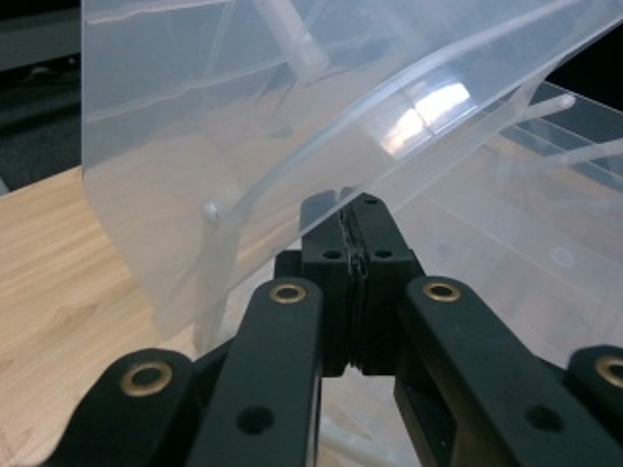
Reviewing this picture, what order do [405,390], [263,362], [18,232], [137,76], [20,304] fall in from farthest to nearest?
[18,232], [20,304], [137,76], [405,390], [263,362]

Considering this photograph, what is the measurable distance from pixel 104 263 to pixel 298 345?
358 millimetres

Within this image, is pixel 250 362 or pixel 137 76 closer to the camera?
pixel 250 362

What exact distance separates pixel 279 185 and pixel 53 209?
1.315ft

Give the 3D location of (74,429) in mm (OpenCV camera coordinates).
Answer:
(-29, 24, 51)

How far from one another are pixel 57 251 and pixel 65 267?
0.02m

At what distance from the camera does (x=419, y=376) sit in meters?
0.08

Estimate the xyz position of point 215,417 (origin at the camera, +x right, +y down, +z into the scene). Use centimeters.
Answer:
(-1.2, 2.2, 5.1)

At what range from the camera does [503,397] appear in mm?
53

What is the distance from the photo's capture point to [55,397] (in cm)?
28.8

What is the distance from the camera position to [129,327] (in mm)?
332

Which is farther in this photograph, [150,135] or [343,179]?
[150,135]

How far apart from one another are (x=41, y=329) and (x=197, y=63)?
29.1 cm

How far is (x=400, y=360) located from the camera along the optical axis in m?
0.09

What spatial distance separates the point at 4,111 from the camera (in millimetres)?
1629

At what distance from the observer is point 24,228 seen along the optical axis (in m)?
0.39

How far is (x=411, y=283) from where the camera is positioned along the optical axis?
8.1 cm

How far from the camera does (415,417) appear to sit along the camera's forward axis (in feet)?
0.25

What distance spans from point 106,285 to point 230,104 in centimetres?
29.4

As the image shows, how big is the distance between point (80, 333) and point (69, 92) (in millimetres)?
1814

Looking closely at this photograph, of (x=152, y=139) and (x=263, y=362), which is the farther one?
(x=152, y=139)

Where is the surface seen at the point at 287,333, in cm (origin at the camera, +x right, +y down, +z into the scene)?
(-0.4, 1.6, 6.7)

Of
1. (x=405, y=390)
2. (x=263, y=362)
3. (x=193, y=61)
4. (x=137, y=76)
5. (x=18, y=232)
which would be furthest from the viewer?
(x=18, y=232)
